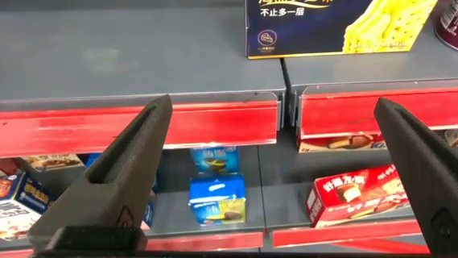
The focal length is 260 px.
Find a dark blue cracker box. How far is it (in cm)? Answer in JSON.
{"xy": [217, 193], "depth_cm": 45.1}
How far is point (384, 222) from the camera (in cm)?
54.6
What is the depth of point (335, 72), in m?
0.234
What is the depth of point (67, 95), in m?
0.214
